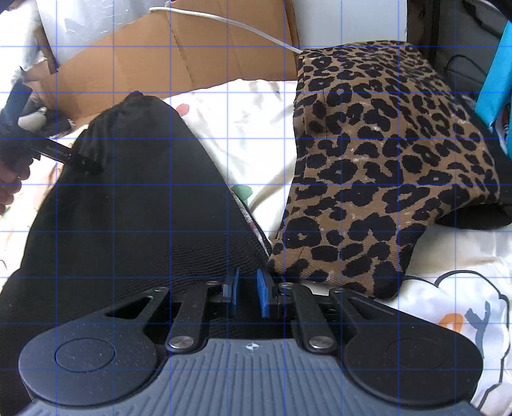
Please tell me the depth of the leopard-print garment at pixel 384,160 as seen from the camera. 158 millimetres
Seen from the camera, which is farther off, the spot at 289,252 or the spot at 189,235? the spot at 189,235
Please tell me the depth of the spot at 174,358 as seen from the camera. 49 millimetres
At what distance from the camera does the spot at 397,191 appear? 148 millimetres
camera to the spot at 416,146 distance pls 150 millimetres
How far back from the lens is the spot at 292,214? 172 millimetres
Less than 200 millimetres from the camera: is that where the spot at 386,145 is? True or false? true
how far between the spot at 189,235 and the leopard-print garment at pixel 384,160 155 millimetres
